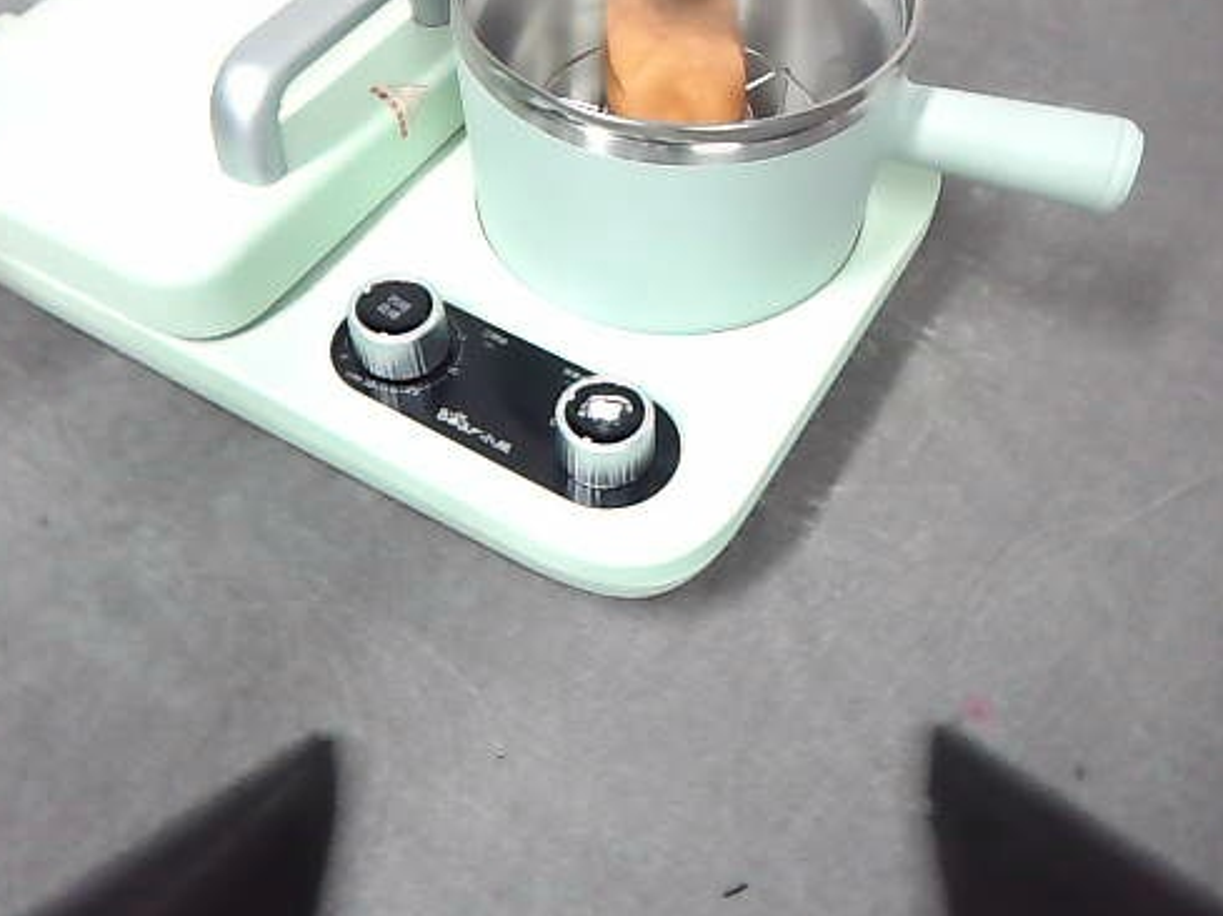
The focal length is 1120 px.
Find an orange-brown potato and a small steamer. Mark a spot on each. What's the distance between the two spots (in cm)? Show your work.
Orange-brown potato: at (676, 46), depth ≈ 37.8 cm
Small steamer: at (671, 216), depth ≈ 36.2 cm
Gap in the image plane ≈ 6.1 cm
Depth gap = 37.8 − 36.2 = 1.6 cm
Total distance = √(gap in the image plane² + depth gap²) = √(6.1² + 1.6²) = 6.3 cm
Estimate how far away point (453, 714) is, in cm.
38.5
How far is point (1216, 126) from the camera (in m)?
0.560
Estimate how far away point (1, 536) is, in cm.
41.9
